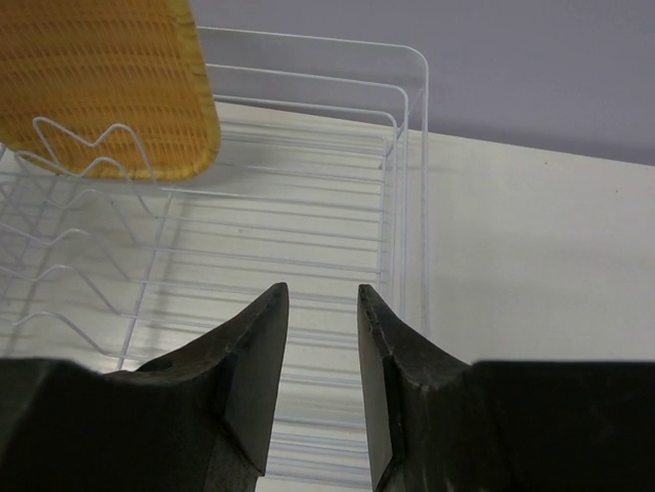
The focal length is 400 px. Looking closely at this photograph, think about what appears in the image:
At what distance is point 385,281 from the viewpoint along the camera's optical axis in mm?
352

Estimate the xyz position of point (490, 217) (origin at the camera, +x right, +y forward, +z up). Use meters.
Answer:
(0.146, 0.380, 0.025)

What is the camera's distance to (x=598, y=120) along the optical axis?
36.4 cm

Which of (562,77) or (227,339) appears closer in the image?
(227,339)

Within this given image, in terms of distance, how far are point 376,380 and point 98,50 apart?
287 millimetres

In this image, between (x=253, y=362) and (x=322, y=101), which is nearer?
(x=253, y=362)

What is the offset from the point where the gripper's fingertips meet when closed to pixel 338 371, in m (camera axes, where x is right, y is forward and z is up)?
(0.007, 0.171, -0.083)

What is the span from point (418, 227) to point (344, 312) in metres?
0.106

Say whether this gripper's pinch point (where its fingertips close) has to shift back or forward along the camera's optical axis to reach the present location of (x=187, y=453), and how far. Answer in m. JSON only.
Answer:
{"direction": "back", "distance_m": 0.087}

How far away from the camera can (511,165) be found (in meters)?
0.403

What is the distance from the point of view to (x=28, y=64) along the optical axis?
0.874 ft

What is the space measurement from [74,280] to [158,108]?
169 mm

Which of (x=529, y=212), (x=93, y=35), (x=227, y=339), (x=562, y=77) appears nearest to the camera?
(x=227, y=339)

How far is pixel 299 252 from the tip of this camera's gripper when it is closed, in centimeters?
21.2

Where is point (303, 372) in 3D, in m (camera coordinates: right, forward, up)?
(-0.026, 0.319, -0.102)

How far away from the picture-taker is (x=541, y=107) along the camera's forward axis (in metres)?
0.360

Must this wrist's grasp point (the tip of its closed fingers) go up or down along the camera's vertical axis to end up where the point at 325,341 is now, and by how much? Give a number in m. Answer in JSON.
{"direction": "down", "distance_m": 0.061}

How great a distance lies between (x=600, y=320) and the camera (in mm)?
345

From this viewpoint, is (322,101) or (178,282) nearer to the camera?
(178,282)

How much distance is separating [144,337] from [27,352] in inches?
3.58

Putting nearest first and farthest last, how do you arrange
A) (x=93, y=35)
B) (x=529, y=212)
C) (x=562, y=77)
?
(x=93, y=35) < (x=562, y=77) < (x=529, y=212)

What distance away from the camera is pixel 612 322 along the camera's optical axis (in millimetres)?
344

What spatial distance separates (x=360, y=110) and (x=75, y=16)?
0.778 feet

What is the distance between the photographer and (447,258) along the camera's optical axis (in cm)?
36.2

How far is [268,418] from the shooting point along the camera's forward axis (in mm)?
119

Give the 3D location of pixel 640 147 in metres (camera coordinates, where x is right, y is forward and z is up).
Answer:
(0.296, 0.387, 0.094)

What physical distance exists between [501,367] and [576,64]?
366 millimetres
